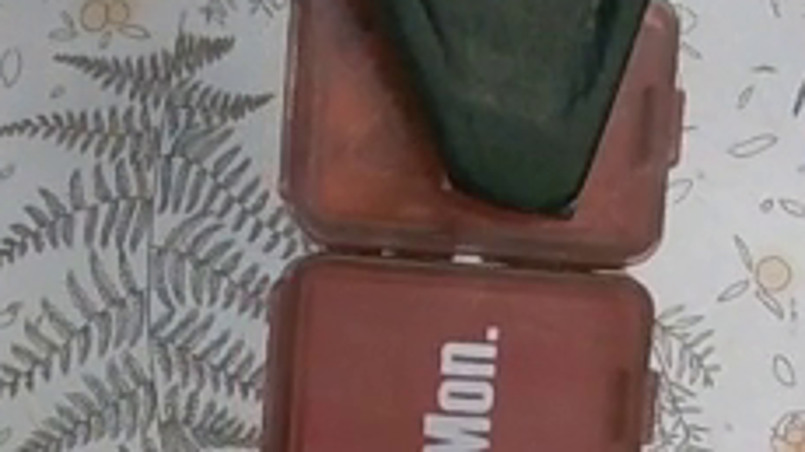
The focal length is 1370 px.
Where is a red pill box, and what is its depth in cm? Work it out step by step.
Pixel: (453, 397)
Edges: (270, 388), (647, 407)
Size in the image = √((647 − 270)² + (407 − 388)²) = 377 px
Real size ≈ 3.9 cm
Distance = focal length × real size / size in the image = 1370 × 3.9 / 377 = 14.2 cm
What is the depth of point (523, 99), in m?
0.130
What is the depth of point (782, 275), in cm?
35.8
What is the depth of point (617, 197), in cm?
13.8
